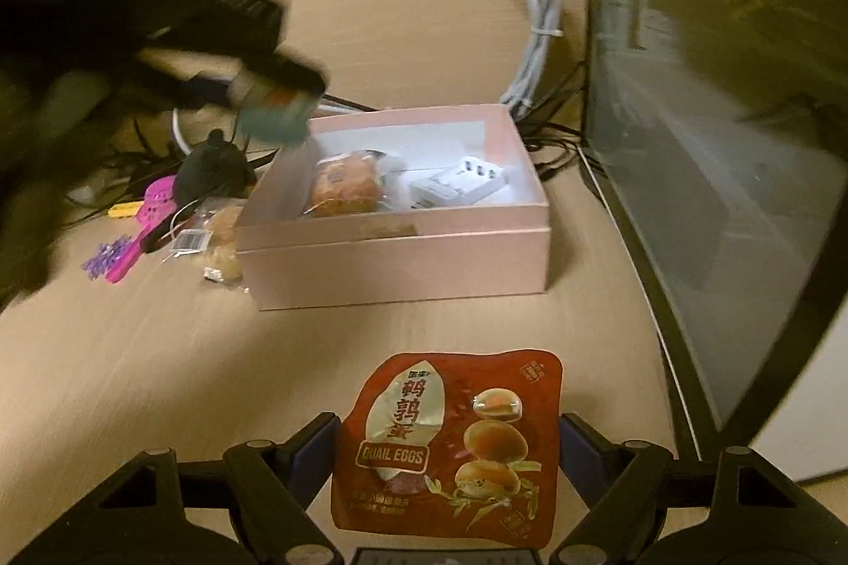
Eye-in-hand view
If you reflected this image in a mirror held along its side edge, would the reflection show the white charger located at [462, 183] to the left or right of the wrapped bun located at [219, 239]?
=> Left.
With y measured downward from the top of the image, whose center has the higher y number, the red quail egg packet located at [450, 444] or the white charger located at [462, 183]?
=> The red quail egg packet.
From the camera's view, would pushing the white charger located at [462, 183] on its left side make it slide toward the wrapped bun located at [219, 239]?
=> No.
